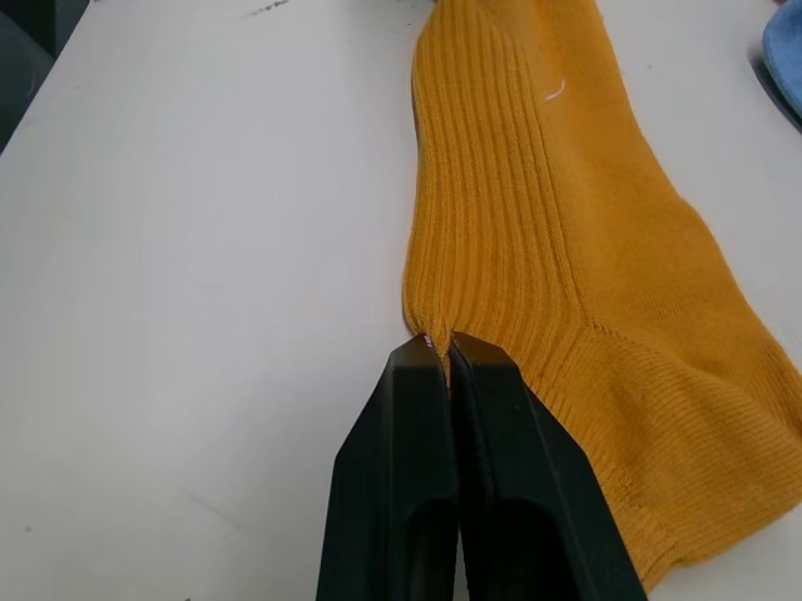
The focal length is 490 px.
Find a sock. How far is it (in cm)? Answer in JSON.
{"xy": [558, 249], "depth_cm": 11.4}
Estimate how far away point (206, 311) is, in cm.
9.8
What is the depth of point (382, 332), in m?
0.105
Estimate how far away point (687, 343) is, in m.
0.113
